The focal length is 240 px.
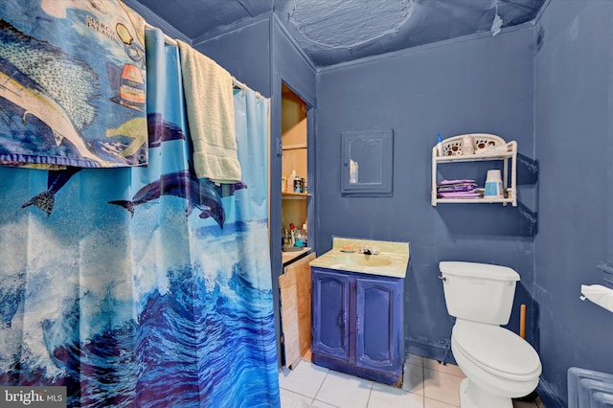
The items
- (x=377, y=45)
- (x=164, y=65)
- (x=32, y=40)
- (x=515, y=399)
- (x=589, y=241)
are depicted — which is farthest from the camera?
(x=377, y=45)

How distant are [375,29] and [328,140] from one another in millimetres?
918

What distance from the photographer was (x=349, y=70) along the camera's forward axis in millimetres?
2205

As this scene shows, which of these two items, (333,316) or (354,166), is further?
(354,166)

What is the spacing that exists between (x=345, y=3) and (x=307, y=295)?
2130 millimetres

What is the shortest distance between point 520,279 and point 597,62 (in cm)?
138

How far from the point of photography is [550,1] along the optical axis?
4.87 ft

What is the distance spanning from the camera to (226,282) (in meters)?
1.24

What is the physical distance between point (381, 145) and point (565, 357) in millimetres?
1763

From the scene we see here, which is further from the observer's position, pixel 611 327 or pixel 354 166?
pixel 354 166

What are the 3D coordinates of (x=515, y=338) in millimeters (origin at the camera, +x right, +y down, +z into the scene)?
(1268, 816, 1438)

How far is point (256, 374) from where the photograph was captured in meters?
1.35

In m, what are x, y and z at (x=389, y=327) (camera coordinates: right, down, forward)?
(0.56, 0.83, 1.59)

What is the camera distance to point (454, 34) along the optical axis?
6.01 ft

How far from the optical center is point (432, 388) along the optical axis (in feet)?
5.31

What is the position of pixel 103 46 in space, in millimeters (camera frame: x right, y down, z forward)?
(-623, -484, 729)

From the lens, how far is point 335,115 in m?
2.27

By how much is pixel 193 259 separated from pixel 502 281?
1.89 metres

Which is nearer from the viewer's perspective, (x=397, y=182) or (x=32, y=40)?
(x=32, y=40)

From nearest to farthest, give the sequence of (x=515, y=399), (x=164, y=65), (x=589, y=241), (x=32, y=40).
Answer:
(x=32, y=40), (x=164, y=65), (x=589, y=241), (x=515, y=399)

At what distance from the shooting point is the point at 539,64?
64.5 inches

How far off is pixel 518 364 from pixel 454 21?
85.7 inches

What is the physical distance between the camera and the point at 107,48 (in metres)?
0.74
